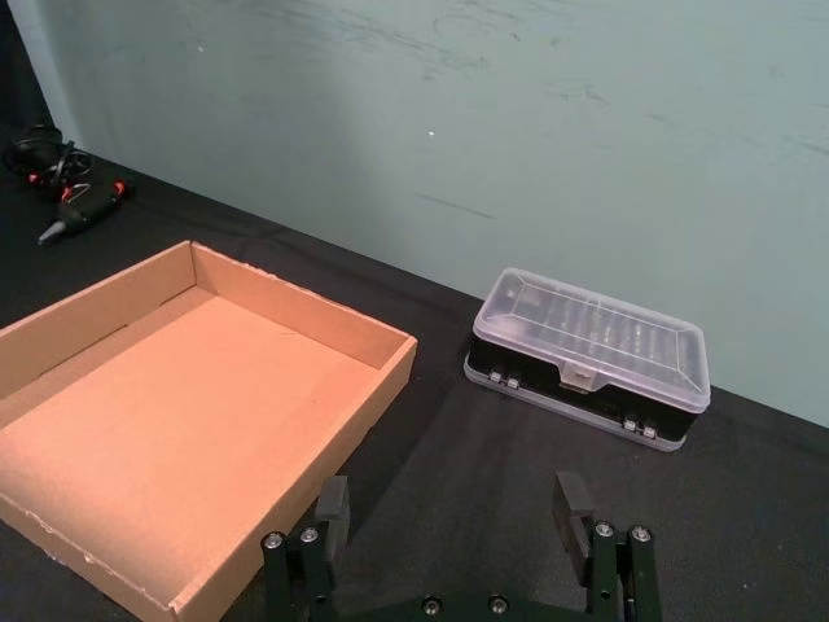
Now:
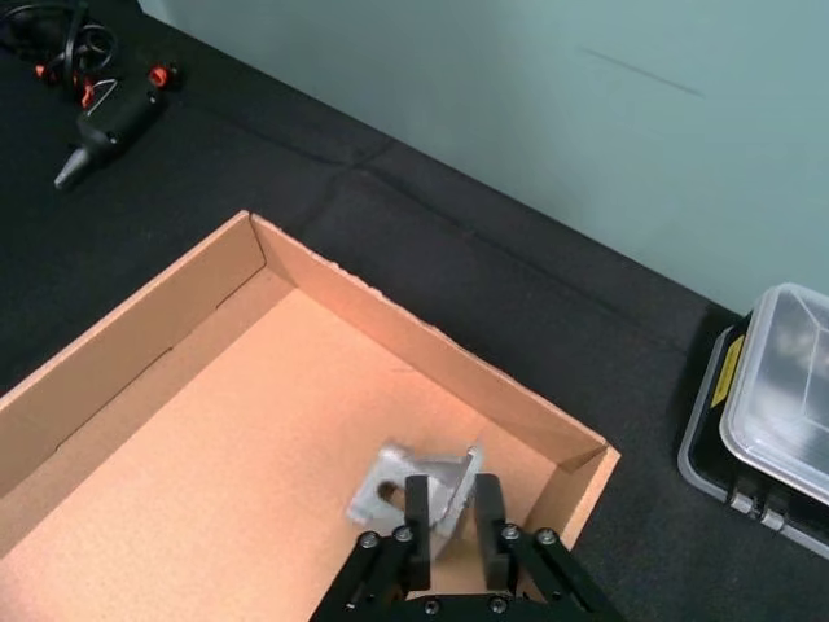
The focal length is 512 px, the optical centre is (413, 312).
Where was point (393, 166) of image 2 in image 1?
[284, 238]
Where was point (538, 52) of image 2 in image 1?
[389, 198]
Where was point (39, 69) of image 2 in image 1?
[32, 176]
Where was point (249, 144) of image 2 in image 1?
[183, 226]
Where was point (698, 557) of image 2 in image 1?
[477, 415]
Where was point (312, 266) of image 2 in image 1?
[231, 271]
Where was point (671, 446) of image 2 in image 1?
[462, 366]
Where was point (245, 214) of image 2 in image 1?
[187, 242]
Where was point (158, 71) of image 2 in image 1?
[118, 184]
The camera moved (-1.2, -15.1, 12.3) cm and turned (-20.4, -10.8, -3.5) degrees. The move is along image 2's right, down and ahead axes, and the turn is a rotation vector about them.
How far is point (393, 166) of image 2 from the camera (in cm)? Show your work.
Match in image 1: (284, 238)
Lens distortion: small
Corrected for the turn = (284, 238) rotated by (20.4, 10.8, 3.5) degrees = (385, 32)
Shift in y = 32 - 166 = -134 px
Pixels from centre = 32 - 312 = -280 px
Depth = (focal length * move down - pixels from centre * move ahead) / shift = (512 * (-15.1) - (-280) * 12.3) / (-134) = (-7731.2 - (-3444)) / (-134) = -4287.2 / (-134) = 32.0 cm
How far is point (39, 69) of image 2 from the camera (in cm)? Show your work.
Match in image 1: (32, 176)
Lens distortion: small
Corrected for the turn = (32, 176) rotated by (20.4, 10.8, 3.5) degrees = (130, -41)
Shift in y = -41 - 69 = -110 px
Pixels from centre = -41 - 312 = -353 px
Depth = (focal length * move down - pixels from centre * move ahead) / shift = (512 * (-15.1) - (-353) * 12.3) / (-110) = (-7731.2 - (-4341.9)) / (-110) = -3389.3 / (-110) = 30.8 cm
